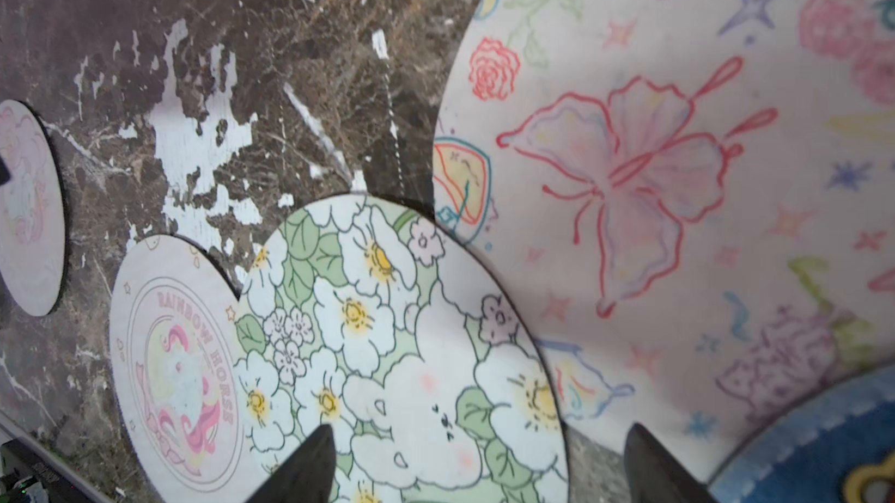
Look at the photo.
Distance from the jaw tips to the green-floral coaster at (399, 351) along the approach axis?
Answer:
~4.9 centimetres
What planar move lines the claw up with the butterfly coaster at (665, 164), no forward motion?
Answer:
5.0 centimetres to the right, then 4.8 centimetres up
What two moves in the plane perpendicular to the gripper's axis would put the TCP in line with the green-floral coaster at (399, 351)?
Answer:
3.8 centimetres to the left, then 3.5 centimetres down
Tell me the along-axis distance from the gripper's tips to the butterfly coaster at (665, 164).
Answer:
~3.8 centimetres
